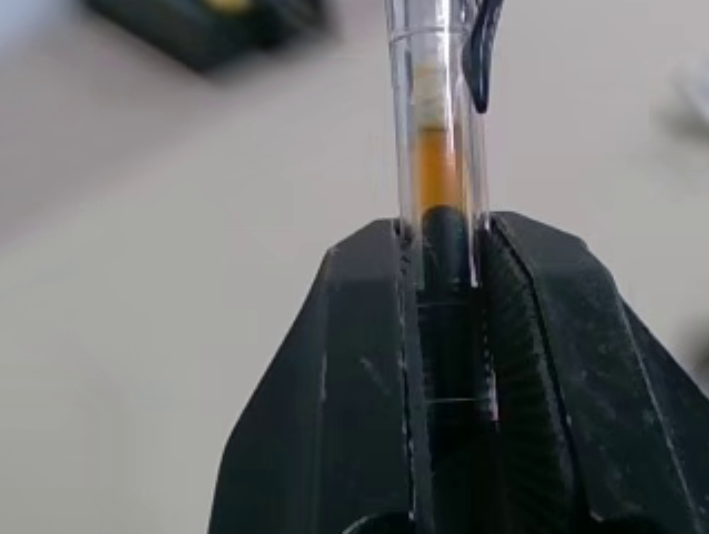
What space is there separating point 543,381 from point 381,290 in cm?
1.9

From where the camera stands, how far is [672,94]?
390 millimetres

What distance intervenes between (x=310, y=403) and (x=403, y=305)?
15 millimetres

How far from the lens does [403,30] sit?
4.25 inches

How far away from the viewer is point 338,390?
0.068m

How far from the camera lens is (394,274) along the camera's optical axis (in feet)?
0.279

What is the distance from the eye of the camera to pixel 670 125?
374 mm

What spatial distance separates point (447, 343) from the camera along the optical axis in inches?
3.48

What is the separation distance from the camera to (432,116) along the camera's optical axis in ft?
0.325

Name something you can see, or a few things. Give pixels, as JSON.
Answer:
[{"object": "clear pen", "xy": [443, 36]}]

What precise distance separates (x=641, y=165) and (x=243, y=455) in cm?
32.2

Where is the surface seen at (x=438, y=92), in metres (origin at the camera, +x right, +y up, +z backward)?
(0.010, 0.020, -0.100)

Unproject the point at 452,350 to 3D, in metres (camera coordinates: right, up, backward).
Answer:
(0.010, -0.008, -0.088)

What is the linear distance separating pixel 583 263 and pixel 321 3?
435mm

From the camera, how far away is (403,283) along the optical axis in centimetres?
8.4
